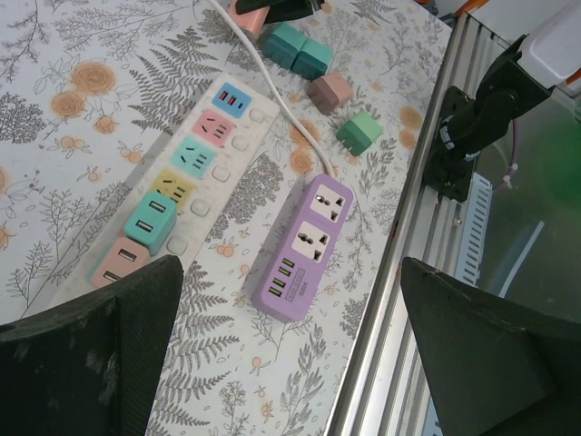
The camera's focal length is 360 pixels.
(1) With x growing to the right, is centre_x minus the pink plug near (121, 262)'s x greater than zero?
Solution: yes
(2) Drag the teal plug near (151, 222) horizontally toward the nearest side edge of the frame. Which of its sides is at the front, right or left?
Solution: left
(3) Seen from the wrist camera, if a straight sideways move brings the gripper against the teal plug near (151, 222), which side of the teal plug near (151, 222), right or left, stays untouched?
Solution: left
